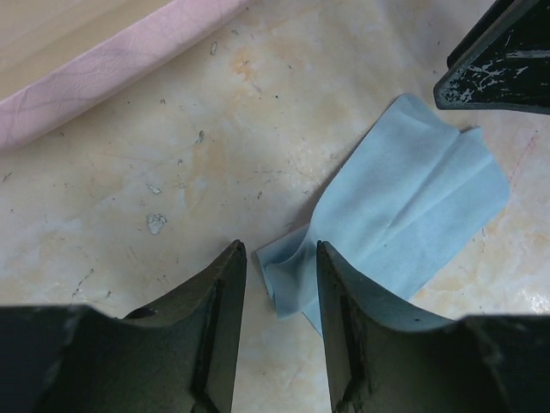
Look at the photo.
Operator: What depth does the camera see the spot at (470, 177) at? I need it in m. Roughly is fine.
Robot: ~0.18 meters
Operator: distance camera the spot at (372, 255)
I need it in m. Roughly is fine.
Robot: ~0.17 meters
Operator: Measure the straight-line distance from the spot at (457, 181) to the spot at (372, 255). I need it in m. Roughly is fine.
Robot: ~0.06 meters
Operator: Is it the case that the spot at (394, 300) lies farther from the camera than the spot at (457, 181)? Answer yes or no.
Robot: no
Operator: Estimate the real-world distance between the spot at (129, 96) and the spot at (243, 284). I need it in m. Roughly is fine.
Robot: ~0.10 meters
